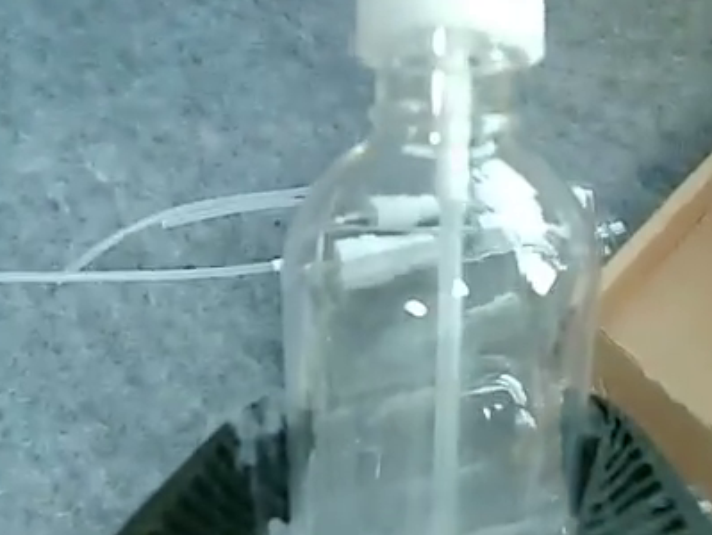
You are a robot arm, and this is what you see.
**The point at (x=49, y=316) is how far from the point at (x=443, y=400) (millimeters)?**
~190 millimeters

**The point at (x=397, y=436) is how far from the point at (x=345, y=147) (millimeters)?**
~205 millimeters

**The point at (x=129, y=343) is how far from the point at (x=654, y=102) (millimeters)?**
~223 millimeters

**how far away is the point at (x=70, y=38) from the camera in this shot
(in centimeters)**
Its depth is about 33.6 centimeters.

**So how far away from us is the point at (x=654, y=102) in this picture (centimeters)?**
That's 32.4 centimeters.

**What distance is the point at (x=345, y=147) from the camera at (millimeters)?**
Depth: 308 millimeters.

